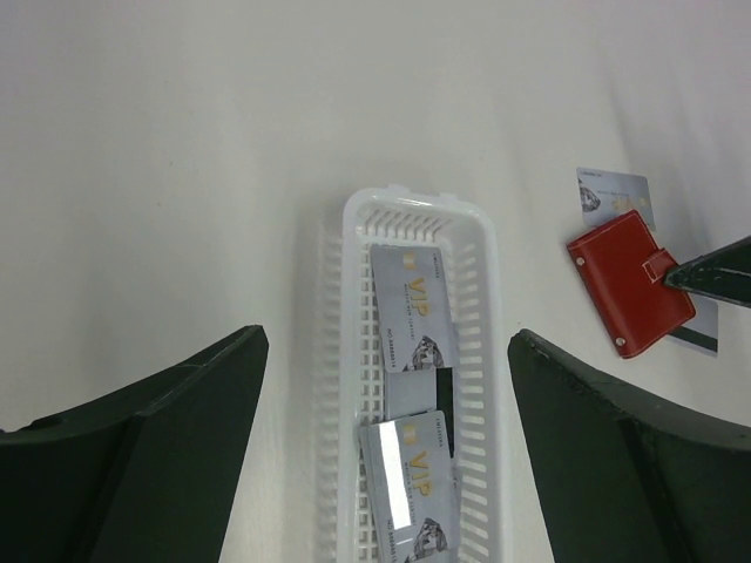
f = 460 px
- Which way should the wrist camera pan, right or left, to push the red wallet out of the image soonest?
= left
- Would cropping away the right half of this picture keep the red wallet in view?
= no
